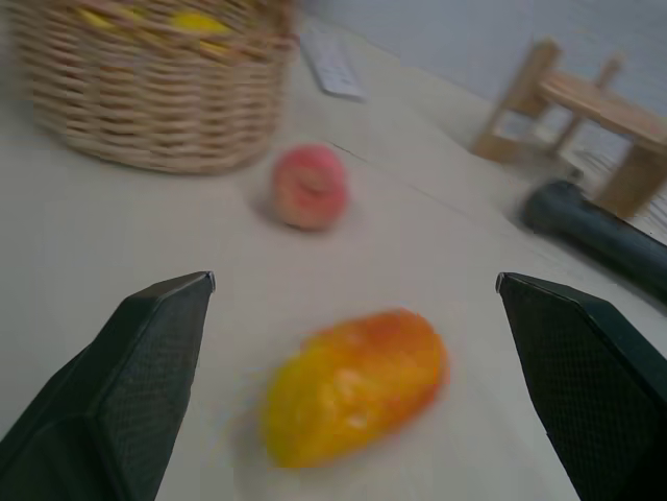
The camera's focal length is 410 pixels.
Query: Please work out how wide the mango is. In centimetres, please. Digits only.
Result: 5.5
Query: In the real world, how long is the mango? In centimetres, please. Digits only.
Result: 9.6
